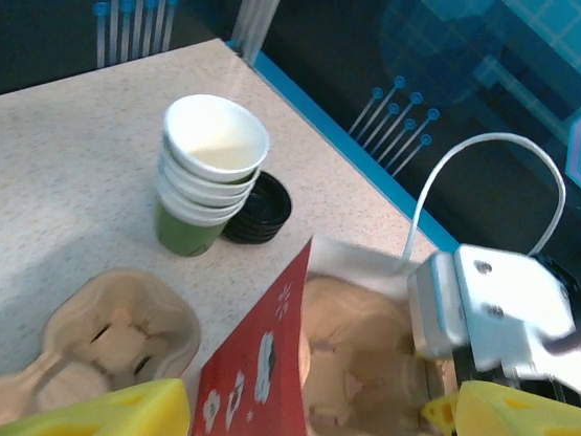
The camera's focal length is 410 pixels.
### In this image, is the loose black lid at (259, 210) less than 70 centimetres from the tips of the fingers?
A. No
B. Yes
B.

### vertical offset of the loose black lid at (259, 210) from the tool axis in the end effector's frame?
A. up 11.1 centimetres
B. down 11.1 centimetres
B.

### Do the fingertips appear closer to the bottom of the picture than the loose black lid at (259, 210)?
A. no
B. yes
B.

